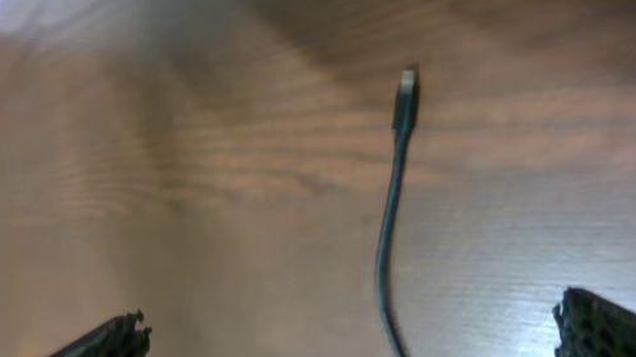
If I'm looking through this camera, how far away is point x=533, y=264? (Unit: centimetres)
17.7 centimetres

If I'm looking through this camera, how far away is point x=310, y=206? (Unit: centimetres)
26.1 centimetres

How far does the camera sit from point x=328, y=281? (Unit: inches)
10.1 inches

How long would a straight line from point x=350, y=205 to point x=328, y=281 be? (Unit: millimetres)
52 millimetres

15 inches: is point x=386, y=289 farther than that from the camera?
no

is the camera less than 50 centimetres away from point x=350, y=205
yes

